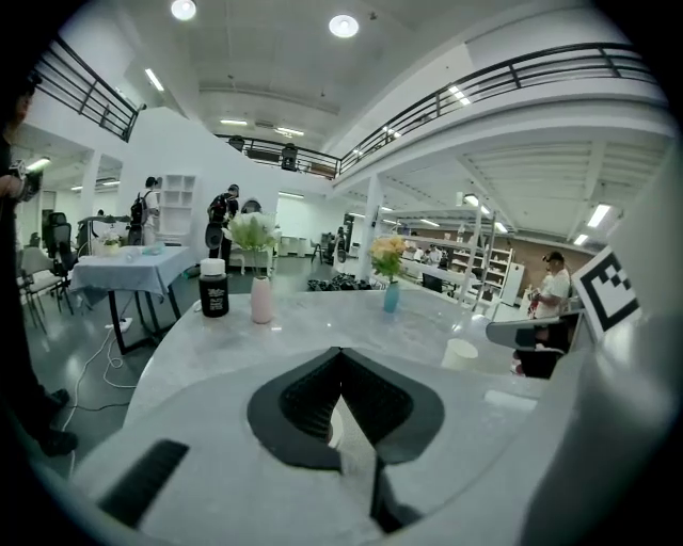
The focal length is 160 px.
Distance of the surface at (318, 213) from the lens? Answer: 5.37 m
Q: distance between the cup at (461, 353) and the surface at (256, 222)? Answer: 0.55 m
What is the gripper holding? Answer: The gripper doesn't appear to be holding anything.
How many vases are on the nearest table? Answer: Two vases
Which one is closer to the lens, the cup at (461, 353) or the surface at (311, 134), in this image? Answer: the cup at (461, 353)
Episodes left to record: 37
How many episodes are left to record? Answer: 37 episodes
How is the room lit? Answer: The room is brightly lit by ceiling lights.
